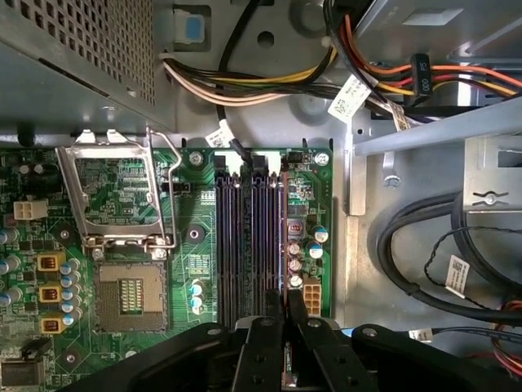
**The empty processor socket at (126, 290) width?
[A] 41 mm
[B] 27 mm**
A

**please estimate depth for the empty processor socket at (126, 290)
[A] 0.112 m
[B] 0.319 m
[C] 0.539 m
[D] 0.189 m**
D

